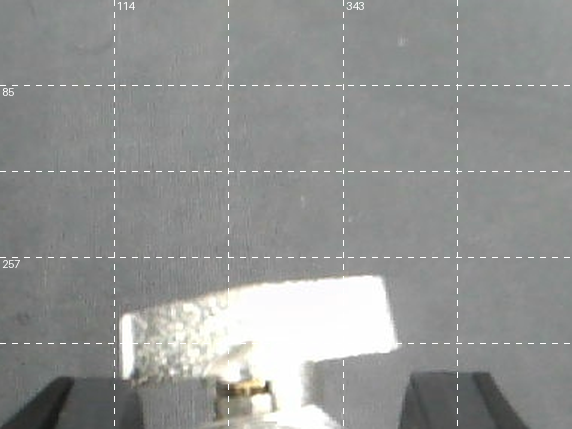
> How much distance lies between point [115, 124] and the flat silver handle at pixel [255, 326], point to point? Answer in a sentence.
The distance separating point [115, 124] and the flat silver handle at pixel [255, 326] is roughly 0.490 meters.
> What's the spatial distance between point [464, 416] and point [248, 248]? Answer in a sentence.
Going straight from point [464, 416] to point [248, 248] covers 0.429 meters.
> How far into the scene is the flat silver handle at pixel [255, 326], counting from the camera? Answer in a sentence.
The flat silver handle at pixel [255, 326] appears at a camera distance of 0.117 meters.
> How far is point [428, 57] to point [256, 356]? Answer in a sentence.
The actual distance between point [428, 57] and point [256, 356] is close to 0.547 meters.
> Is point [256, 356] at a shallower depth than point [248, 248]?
Yep
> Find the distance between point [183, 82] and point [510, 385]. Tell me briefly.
Straight-line distance, point [183, 82] to point [510, 385]: 0.340 meters.
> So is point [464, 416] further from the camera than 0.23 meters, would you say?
Nope
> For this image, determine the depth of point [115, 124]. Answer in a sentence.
Point [115, 124] is at a depth of 0.580 meters.
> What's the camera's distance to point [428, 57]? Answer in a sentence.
The distance between the lens and point [428, 57] is 0.625 meters.
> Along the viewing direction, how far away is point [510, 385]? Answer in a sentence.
Along the camera's viewing axis, point [510, 385] is 0.476 meters out.
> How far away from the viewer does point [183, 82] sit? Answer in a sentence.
The distance from the camera to point [183, 82] is 0.604 meters.
